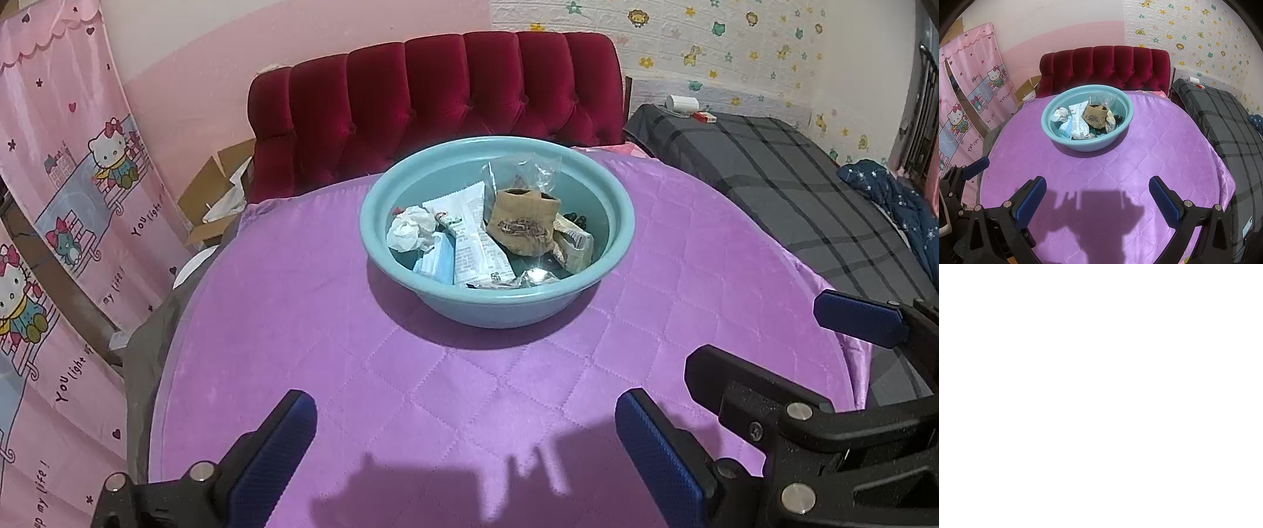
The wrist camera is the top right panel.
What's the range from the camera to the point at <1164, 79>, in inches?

37.1 in.

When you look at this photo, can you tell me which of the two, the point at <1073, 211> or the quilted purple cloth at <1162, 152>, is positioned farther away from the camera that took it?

The quilted purple cloth at <1162, 152>.

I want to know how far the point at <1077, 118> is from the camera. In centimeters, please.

36.6 cm.

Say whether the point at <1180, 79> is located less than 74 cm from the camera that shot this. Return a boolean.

False

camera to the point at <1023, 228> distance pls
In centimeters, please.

6.2 cm.

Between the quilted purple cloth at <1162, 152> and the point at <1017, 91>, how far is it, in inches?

53.0 in.

